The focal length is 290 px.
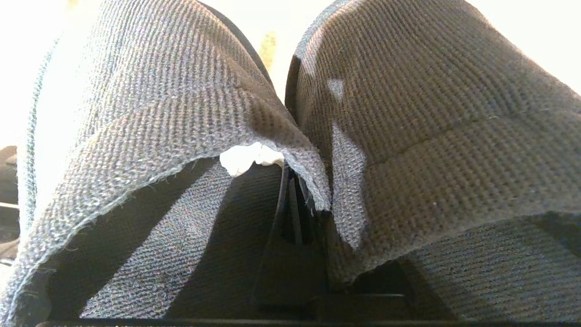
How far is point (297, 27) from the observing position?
14.73 inches

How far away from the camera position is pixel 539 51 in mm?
379

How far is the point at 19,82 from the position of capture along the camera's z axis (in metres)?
0.412

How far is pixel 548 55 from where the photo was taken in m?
0.381
